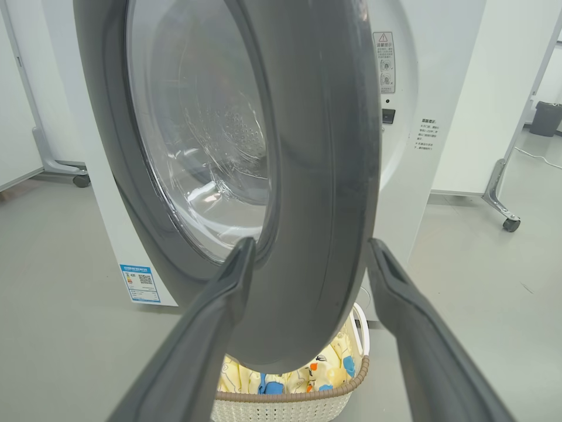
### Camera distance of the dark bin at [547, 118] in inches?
~85.8 inches

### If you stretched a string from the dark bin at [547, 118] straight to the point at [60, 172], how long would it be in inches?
~133.1 inches

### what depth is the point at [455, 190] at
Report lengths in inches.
~45.2 inches

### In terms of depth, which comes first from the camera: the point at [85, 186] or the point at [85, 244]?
The point at [85, 244]

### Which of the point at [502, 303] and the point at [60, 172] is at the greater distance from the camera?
The point at [60, 172]

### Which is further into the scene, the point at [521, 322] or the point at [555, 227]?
The point at [555, 227]

